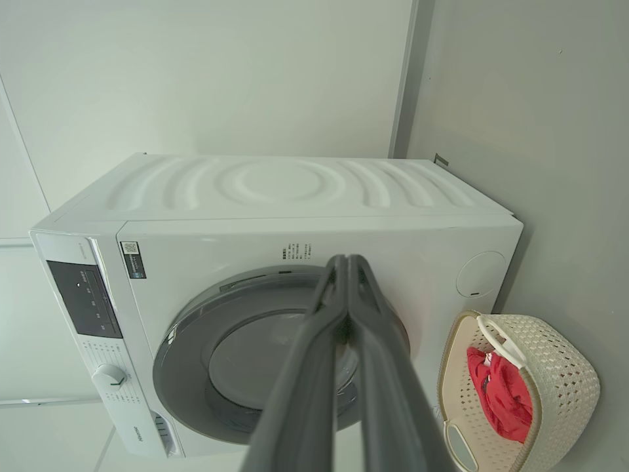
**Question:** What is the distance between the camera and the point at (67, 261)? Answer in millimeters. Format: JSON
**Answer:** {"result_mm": 496}

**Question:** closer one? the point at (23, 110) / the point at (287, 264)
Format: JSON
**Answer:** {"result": "point at (287, 264)"}

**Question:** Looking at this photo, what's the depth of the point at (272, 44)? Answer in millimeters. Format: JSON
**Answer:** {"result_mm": 958}

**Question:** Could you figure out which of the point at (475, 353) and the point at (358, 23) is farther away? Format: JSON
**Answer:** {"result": "point at (358, 23)"}

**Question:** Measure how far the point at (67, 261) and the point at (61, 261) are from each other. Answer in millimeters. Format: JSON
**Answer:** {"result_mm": 10}

